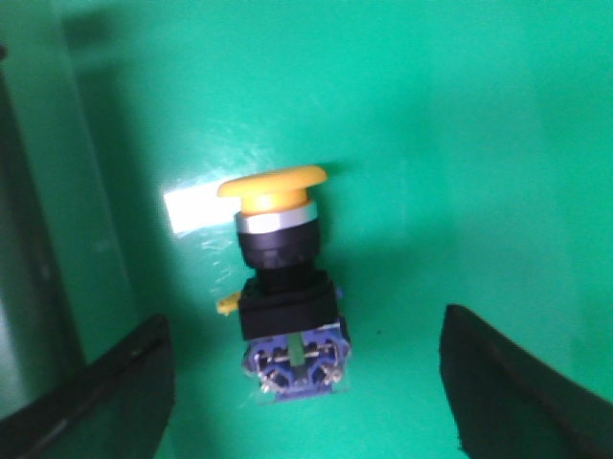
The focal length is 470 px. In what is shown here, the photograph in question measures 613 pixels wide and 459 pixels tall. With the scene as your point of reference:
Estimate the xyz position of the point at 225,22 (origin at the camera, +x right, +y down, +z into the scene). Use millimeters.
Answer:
(-30, -76, 183)

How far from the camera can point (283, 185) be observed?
0.153 metres

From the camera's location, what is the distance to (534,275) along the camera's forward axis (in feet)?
0.627

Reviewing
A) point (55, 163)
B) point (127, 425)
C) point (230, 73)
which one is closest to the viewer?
point (127, 425)

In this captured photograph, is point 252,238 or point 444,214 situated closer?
point 252,238

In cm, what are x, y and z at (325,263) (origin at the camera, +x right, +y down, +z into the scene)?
(0.9, 1.8, 19.0)

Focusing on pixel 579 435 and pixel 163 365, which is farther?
pixel 163 365

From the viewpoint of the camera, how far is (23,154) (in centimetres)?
13.4

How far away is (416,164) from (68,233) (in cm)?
12.7

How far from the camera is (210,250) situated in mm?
188

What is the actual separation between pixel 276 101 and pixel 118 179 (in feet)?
0.226

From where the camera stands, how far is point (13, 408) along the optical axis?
12.2cm

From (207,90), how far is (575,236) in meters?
0.157

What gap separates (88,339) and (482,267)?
14.6 centimetres

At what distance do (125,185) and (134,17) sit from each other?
6.5 centimetres

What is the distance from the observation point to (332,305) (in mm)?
160

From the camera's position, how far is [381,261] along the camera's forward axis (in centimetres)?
19.0

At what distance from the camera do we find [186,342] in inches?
7.51

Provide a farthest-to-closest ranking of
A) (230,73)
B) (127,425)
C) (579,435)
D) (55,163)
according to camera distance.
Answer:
(230,73) → (55,163) → (127,425) → (579,435)

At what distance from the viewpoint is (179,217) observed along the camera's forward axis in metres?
0.187

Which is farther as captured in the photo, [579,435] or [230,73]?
[230,73]

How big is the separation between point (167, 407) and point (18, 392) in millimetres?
44

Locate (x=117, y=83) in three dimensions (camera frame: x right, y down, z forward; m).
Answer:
(-0.072, -0.052, 0.184)
